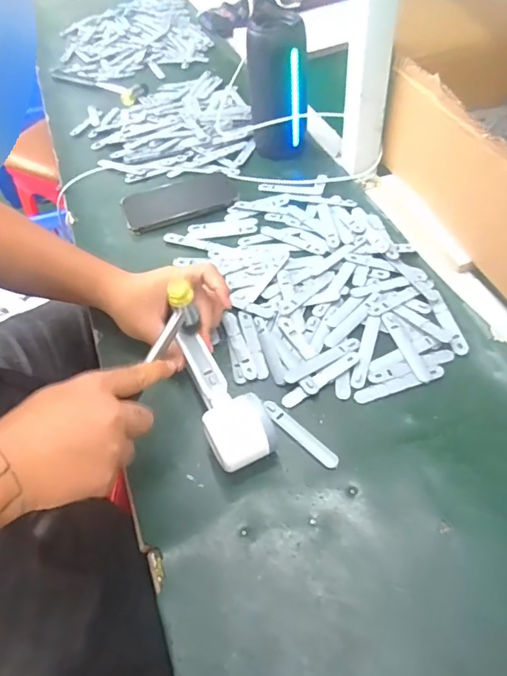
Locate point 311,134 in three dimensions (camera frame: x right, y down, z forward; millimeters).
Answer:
(93, -327, 795)

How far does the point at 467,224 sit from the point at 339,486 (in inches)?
13.80

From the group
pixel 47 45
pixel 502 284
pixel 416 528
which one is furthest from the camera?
pixel 47 45

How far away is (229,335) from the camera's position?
559mm

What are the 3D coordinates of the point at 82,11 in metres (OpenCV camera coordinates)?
(-0.440, -0.842, 1.271)

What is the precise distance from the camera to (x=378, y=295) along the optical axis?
57.3 cm

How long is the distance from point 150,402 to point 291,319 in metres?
0.182

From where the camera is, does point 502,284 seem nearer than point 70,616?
No

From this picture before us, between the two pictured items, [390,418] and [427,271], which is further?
[427,271]

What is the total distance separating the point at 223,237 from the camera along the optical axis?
670mm

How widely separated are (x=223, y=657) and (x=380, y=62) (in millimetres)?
655

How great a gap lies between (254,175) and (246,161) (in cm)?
4.2

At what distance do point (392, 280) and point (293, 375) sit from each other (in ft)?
0.588

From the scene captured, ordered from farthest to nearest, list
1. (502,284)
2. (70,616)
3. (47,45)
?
(47,45) → (502,284) → (70,616)

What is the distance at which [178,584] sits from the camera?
1.326 feet

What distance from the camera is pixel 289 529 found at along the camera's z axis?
0.426 metres

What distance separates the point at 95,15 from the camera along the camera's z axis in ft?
4.111

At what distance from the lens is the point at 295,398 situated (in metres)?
0.504

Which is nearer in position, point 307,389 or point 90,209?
point 307,389

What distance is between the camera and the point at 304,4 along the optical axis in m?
1.129

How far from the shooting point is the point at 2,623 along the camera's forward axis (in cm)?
43.1

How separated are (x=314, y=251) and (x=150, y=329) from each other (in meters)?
0.236

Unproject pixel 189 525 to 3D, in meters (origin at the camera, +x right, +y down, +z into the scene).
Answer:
(-0.056, 0.165, 0.434)
